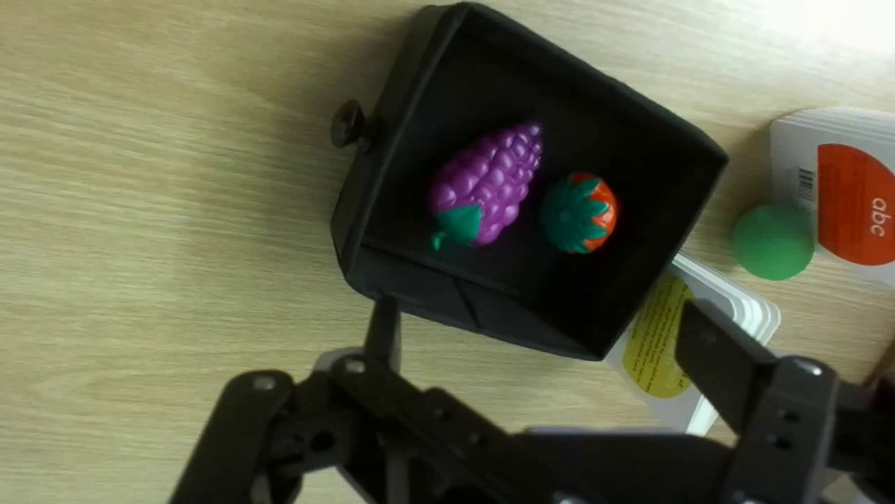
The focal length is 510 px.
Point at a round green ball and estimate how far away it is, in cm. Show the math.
Pixel: (773, 241)
Edge pixels: (772, 204), (772, 280)
Apparent span = 280 - 204 = 76 px
Actual span ≈ 5.3 cm
Depth = focal length · actual span / apparent span = 510 · 5.3 / 76 = 35.6 cm
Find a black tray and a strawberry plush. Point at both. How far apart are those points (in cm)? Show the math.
Black tray: at (420, 287), depth ≈ 28.5 cm
Strawberry plush: at (586, 211), depth ≈ 28.6 cm
Gap across the image ≈ 10.2 cm
Depth gap = 28.6 - 28.5 = 0.1 cm
Straight-line distance = √(gap across the image² + depth gap²) = √(10.2² + 0.1²) = 10.2 cm
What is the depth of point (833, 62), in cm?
33.7
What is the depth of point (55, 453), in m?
0.32
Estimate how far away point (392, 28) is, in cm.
26.6
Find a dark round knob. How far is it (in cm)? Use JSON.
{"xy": [348, 124], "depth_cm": 23.5}
